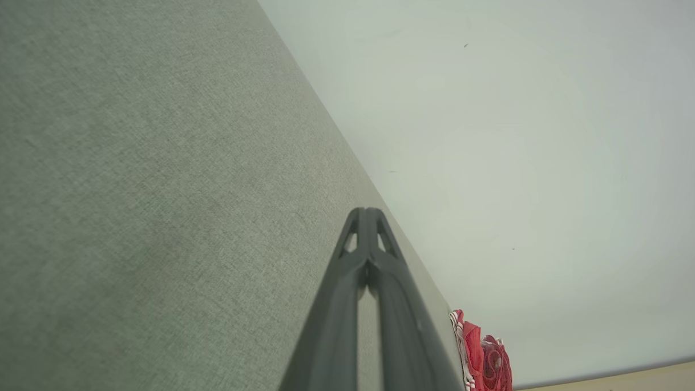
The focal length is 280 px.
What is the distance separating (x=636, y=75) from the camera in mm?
476

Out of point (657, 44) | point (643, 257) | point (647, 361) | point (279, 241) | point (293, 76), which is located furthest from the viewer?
point (647, 361)

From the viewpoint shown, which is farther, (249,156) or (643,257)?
(643,257)

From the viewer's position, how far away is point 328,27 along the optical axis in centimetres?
51.0

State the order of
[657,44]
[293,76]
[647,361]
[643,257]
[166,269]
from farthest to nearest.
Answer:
[647,361], [643,257], [657,44], [293,76], [166,269]

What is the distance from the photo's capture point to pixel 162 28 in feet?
0.645

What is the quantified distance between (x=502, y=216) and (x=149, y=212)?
753 millimetres

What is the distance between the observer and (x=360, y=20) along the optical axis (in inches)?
19.57

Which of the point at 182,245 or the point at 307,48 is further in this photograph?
the point at 307,48

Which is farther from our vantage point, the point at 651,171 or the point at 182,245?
the point at 651,171

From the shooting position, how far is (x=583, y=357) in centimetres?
102.1

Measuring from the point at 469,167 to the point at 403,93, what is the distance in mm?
233

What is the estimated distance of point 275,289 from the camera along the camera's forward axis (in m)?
0.200

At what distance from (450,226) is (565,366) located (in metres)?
0.910

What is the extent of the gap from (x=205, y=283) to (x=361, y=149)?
521 mm

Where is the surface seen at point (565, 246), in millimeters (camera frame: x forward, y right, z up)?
(738, 598, -141)

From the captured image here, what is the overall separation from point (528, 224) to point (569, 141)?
0.769ft

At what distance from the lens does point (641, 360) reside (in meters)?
0.992

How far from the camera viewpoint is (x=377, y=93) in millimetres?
568

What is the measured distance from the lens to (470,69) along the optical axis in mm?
520

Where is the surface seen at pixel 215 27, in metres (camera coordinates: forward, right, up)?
(0.258, -0.125, 0.160)

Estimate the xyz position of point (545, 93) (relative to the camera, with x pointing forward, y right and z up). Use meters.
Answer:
(0.525, 0.389, 0.201)

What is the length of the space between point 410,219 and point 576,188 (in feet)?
1.307
